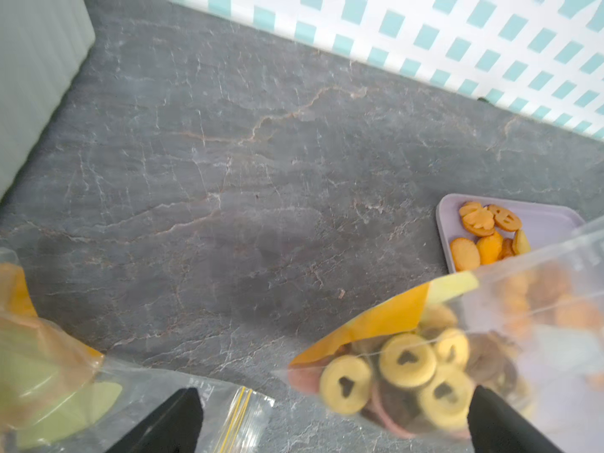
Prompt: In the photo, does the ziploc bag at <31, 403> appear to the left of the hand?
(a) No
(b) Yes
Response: b

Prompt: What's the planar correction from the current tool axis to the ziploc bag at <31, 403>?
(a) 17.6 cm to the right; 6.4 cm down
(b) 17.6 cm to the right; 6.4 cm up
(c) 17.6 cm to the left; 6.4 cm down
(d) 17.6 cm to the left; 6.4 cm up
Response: c

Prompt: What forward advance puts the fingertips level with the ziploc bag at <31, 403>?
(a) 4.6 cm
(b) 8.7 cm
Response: a

